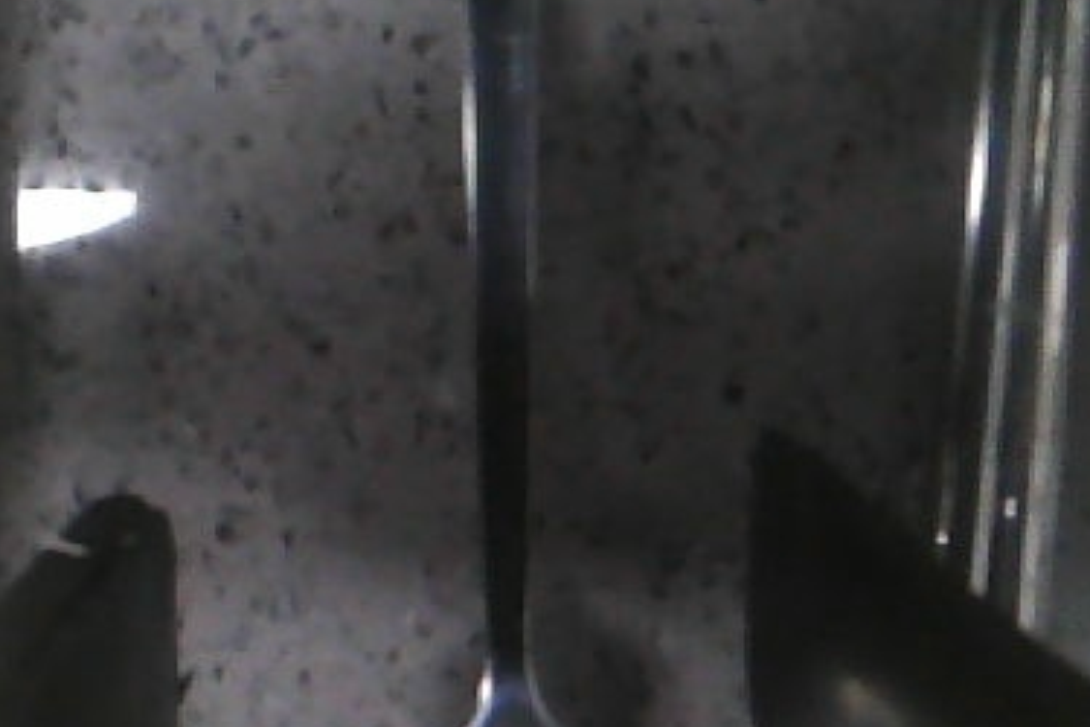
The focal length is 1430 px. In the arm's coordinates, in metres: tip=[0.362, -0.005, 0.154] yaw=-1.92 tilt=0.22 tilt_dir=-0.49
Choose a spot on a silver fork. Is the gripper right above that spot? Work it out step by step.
Silver fork: at (504, 266)
Where the gripper would land: (467, 461)
Error right in the picture ~ 0.005 m
Error up in the picture ~ 0.020 m
Picture right, in the arm's axes = (cos(yaw), sin(yaw)) = (cos(-1.92), sin(-1.92)) = (-0.342, -0.940)
Picture up, in the arm's axes = (-sin(yaw), cos(yaw)) = (0.940, -0.342)
Move = error right * picture right + error up * picture up = 0.005 * (-0.342, -0.940) + 0.020 * (0.940, -0.342) = (0.017, -0.012) m
Goal = tip + move = (0.362, -0.005) + (0.017, -0.012) = (0.379, -0.017) m
Distance to move = sqrt(0.017**2 + (-0.012)**2) = 0.021 m
Lined up (within 0.02 m)? 0.021 >= 0.02, so no
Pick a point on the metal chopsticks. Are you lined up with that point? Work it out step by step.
Metal chopsticks: at (1036, 59)
Where the gripper would land: (467, 461)
Error right in the picture ~ 0.058 m
Error up in the picture ~ 0.039 m
Picture right, in the arm's axes = (cos(yaw), sin(yaw)) = (cos(-1.92), sin(-1.92)) = (-0.342, -0.940)
Picture up, in the arm's axes = (-sin(yaw), cos(yaw)) = (0.940, -0.342)
Move = error right * picture right + error up * picture up = 0.058 * (-0.342, -0.940) + 0.039 * (0.940, -0.342) = (0.017, -0.068) m
Goal = tip + move = (0.362, -0.005) + (0.017, -0.068) = (0.379, -0.073) m
Distance to move = sqrt(0.017**2 + (-0.068)**2) = 0.070 m
Lined up (within 0.02 m)? 0.070 >= 0.02, so no
